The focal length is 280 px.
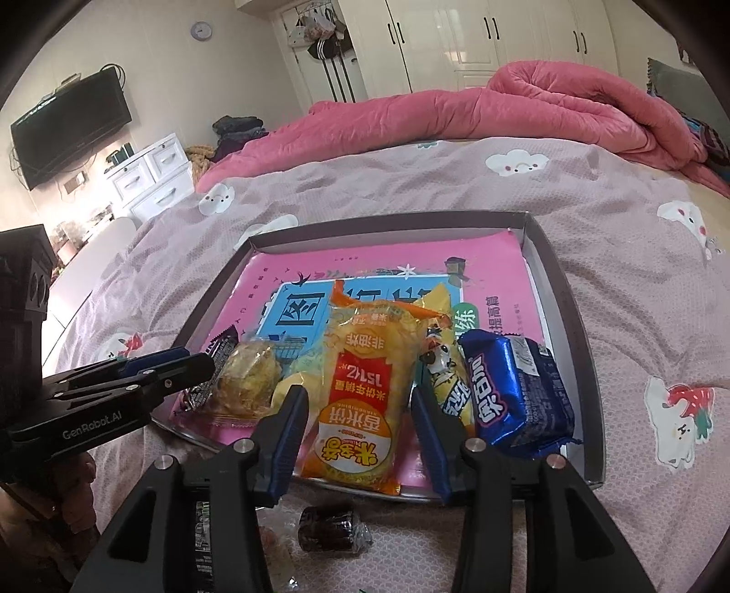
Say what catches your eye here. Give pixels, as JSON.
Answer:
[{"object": "pink duvet", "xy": [524, 103]}, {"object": "wall television", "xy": [73, 125]}]

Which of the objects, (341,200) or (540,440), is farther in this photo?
(341,200)

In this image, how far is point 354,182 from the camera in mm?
386

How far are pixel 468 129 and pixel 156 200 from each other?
4.879ft

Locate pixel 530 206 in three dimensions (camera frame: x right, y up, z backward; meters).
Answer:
(0.179, 0.119, -0.240)

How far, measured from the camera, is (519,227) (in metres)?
0.219

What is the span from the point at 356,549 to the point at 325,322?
0.163m

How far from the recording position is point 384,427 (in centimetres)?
11.2

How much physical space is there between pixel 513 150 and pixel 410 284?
31.2 cm

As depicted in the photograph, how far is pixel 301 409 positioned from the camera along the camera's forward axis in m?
0.104

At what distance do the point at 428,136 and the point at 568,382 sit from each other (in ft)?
2.062

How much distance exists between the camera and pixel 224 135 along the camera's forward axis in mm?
1608

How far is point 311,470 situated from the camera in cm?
11.6

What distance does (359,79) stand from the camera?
2233 millimetres

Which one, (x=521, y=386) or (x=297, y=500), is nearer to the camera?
(x=521, y=386)

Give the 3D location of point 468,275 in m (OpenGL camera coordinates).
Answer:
(0.087, 0.035, -0.215)

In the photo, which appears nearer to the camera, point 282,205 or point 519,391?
point 519,391

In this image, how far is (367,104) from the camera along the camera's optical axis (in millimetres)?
613
